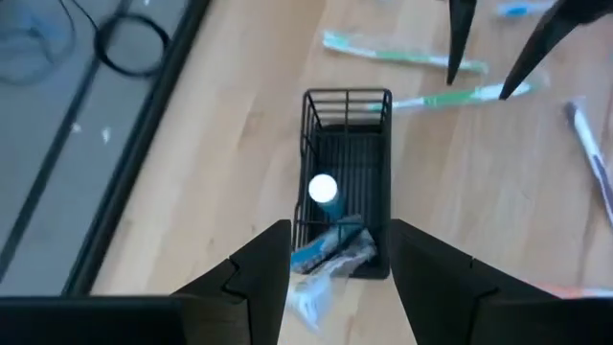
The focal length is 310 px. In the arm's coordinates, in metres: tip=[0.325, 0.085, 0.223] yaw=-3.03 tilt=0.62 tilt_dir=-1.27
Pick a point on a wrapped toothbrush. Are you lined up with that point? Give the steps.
Wrapped toothbrush: at (351, 257)
Where the gripper would land if lowered straight down: (347, 248)
Error right in the image ~ 0.003 m
Error up in the image ~ -0.009 m
Image right, in the arm's axes = (cos(yaw), sin(yaw)) = (cos(-3.03), sin(-3.03)) = (-0.994, -0.111)
Image up, in the arm's axes = (-sin(yaw), cos(yaw)) = (0.111, -0.994)
Move = error right * image right + error up * image up = 0.003 * (-0.994, -0.111) + (-0.009) * (0.111, -0.994) = (-0.004, 0.009) m
New position = tip + move = (0.325, 0.085) + (-0.004, 0.009) = (0.321, 0.094) m
Length of the move = sqrt((-0.004)**2 + 0.009**2) = 0.010 m
Lined up (within 0.02 m)? 0.010 < 0.02, so yes
